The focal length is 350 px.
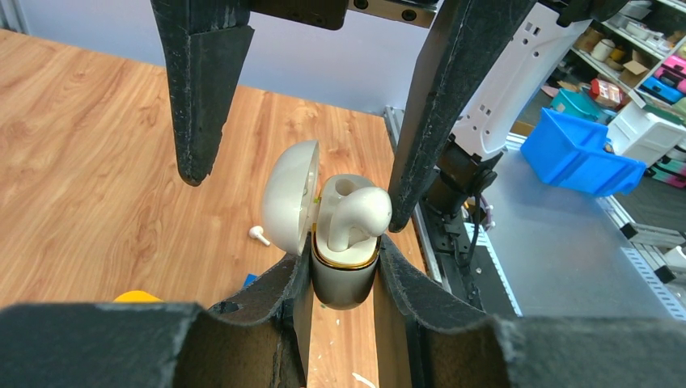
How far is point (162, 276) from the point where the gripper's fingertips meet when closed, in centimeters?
31.8

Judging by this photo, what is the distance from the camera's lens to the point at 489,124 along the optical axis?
464 millimetres

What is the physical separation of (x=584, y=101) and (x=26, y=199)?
4.200 metres

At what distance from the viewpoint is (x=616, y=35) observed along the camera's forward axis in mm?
3653

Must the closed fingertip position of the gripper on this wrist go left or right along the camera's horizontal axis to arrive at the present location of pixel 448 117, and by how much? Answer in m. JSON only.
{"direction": "right", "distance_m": 0.030}

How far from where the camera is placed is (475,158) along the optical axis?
498 mm

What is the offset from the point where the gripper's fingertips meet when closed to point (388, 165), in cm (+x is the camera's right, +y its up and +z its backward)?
(7.6, 7.8, -51.4)

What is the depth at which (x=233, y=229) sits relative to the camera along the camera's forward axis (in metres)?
0.454

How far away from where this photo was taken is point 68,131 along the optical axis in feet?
1.574

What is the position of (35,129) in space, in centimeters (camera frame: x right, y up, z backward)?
(-42.2, 9.1, -46.6)

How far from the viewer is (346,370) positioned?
0.374 meters

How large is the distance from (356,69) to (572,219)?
1.827 feet

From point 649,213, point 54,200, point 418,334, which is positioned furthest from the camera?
point 649,213

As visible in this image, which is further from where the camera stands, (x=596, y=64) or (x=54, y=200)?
(x=596, y=64)

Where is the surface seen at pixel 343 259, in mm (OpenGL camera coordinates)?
(-2, -19, -105)

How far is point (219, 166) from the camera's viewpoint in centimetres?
52.2

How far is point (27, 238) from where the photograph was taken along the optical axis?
1.197ft

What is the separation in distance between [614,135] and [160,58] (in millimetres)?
3814

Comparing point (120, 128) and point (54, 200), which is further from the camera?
point (120, 128)

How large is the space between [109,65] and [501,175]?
0.792m

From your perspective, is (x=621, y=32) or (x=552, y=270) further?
(x=621, y=32)

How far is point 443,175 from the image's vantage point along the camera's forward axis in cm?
56.3

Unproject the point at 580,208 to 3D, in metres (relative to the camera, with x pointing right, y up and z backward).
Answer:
(0.516, -0.025, -0.775)

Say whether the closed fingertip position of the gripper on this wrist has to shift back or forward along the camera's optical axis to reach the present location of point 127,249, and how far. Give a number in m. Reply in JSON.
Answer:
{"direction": "forward", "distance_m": 0.242}

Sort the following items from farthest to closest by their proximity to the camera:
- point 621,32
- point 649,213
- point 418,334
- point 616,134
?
point 621,32 → point 616,134 → point 649,213 → point 418,334

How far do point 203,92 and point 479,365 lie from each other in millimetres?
100

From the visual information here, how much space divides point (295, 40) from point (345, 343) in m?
0.570
